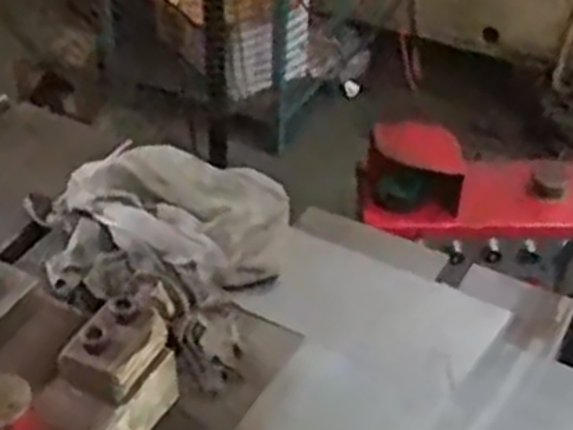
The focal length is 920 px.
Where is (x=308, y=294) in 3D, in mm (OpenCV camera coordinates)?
(21, 75, 865)

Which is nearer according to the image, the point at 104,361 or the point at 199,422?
the point at 104,361

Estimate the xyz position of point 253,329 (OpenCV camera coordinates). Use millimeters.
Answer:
(-30, 102, 825)

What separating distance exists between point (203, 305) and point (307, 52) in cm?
173.9

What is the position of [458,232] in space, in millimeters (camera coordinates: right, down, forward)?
(256, 26, 1363)

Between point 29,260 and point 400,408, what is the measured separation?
40.2 cm

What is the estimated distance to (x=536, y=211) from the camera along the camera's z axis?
1.364 metres

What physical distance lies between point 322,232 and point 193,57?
81.02 inches

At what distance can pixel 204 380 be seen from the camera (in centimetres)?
77.9

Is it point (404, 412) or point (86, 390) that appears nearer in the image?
point (86, 390)

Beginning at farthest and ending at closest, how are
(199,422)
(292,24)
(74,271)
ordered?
(292,24) → (74,271) → (199,422)

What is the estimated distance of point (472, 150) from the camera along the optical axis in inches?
113.28

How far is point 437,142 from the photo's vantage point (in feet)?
4.358

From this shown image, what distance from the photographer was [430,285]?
2.878ft

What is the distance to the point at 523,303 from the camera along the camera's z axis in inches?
34.10

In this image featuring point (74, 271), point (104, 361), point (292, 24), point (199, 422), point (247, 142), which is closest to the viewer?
point (104, 361)

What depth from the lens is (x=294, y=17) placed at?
229.7cm

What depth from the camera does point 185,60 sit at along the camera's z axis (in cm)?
293.9

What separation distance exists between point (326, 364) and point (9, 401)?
0.328 meters

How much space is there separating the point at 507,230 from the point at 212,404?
0.726 meters

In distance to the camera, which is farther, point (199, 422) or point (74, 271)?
point (74, 271)

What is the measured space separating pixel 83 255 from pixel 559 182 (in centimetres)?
79.8

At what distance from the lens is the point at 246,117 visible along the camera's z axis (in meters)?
2.841
